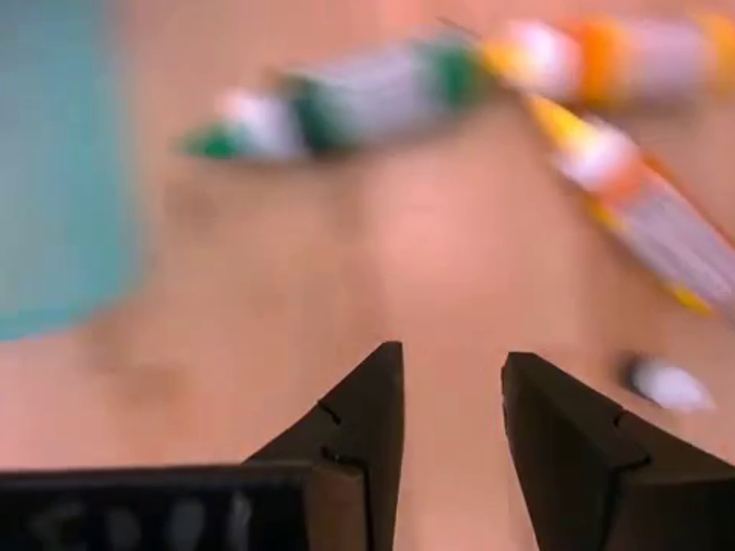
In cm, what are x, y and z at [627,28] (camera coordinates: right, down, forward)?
(10.5, -10.0, 19.0)

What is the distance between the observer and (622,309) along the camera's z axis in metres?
0.227

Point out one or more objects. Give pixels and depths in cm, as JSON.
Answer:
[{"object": "bottles", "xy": [334, 107], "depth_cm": 18.9}]

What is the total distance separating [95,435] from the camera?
0.718 feet

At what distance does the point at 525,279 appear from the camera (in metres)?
0.225

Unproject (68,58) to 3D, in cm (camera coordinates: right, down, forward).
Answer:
(-12.4, -9.0, 21.7)

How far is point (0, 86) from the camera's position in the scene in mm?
216

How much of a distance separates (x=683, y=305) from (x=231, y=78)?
0.739ft

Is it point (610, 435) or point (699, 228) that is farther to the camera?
point (699, 228)

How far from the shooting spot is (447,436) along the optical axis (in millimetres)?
224

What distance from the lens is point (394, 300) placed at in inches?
8.78

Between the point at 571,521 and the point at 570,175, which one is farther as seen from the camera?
the point at 570,175

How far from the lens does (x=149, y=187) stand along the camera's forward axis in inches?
8.63

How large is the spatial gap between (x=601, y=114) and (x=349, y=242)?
133mm

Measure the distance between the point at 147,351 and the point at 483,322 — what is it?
0.147 metres

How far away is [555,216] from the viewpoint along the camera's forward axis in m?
0.225

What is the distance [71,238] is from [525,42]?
0.204 meters
